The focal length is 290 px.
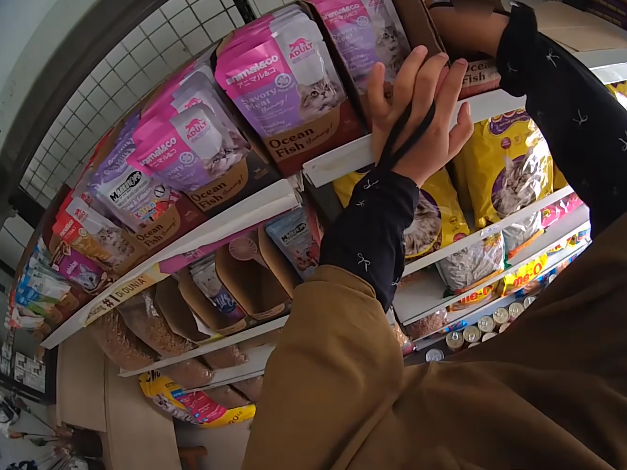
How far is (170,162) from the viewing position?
0.234m

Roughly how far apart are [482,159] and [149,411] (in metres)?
1.591

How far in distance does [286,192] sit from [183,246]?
0.149 m

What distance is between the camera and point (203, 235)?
0.333m

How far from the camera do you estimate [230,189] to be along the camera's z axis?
300 mm

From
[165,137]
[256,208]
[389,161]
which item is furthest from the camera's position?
[256,208]

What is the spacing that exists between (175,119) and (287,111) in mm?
101

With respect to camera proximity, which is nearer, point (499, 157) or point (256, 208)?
point (256, 208)

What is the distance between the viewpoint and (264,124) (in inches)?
10.23

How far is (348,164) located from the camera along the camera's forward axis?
31.1 cm

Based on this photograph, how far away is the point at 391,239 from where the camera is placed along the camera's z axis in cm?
28.2

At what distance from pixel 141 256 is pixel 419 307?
0.694m

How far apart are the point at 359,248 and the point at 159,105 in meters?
0.245

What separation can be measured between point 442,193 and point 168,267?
1.499 ft

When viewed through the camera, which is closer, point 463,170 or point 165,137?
point 165,137

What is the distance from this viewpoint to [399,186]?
276 millimetres

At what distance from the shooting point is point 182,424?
1.141 meters

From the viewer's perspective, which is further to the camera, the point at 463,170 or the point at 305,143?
the point at 463,170

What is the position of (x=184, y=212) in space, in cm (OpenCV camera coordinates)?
(-14.9, -2.6, 30.7)

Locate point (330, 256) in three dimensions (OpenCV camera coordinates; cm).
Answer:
(1.7, 2.2, 30.0)

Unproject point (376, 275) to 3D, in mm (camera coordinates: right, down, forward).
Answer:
(62, 41, 281)

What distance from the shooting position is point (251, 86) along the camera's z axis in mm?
218

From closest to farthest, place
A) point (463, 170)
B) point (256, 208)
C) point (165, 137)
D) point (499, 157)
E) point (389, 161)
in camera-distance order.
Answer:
1. point (165, 137)
2. point (389, 161)
3. point (256, 208)
4. point (499, 157)
5. point (463, 170)
